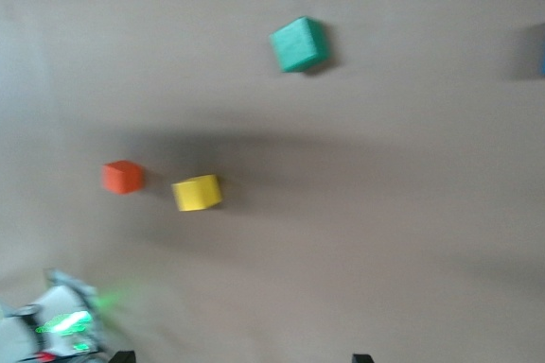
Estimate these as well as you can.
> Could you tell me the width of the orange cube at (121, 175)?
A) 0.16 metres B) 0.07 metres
B
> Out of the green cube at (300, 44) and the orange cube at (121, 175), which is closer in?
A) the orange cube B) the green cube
B
